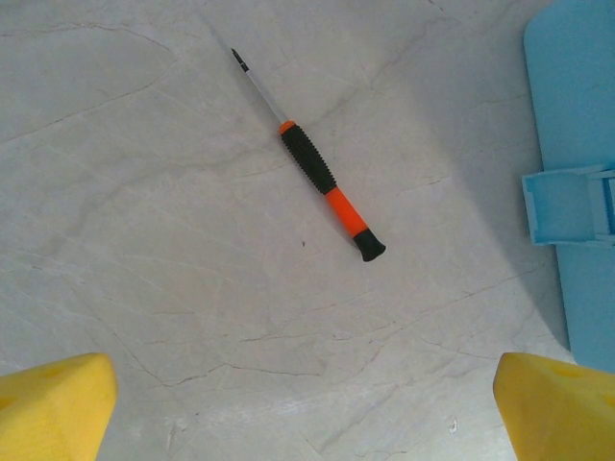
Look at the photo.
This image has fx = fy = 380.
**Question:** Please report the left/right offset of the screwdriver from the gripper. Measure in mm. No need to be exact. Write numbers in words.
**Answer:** Four millimetres to the left.

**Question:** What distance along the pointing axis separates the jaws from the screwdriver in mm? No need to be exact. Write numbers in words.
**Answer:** One hundred forty-seven millimetres.

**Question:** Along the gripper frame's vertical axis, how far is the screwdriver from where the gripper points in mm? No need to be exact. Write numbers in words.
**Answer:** Twenty-five millimetres up.

